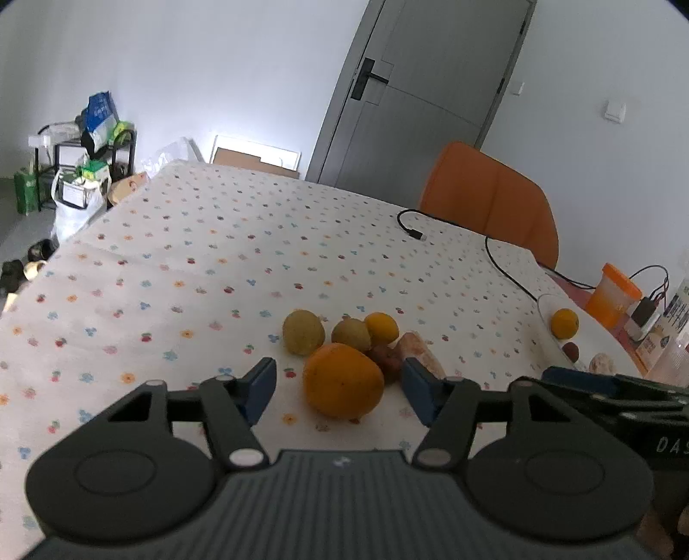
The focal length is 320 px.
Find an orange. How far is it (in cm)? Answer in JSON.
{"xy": [343, 384], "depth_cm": 15.0}
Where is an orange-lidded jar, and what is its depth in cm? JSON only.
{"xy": [616, 292], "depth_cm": 41.9}
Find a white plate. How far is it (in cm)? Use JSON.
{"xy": [592, 337], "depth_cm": 33.3}
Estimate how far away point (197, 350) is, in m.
0.17
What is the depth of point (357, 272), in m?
0.30
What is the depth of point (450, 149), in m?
0.68
